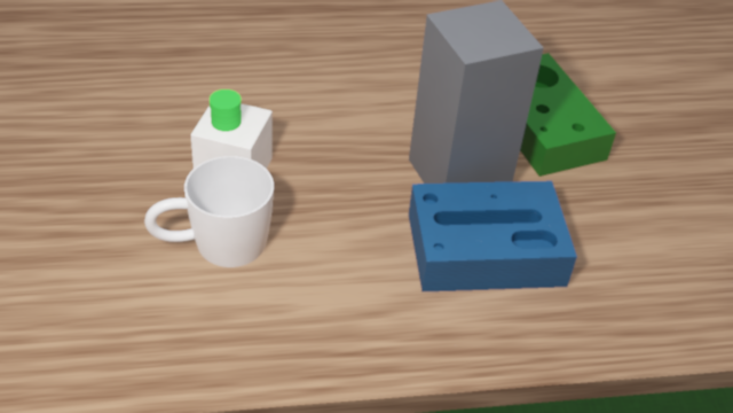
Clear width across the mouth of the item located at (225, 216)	7.8 centimetres
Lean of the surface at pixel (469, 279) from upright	0 deg
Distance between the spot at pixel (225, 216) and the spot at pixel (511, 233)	28.1 centimetres
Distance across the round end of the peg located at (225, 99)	3.1 centimetres
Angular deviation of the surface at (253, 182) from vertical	4 deg
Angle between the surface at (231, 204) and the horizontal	82 deg
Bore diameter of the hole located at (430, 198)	1.5 centimetres
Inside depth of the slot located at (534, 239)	1.3 centimetres
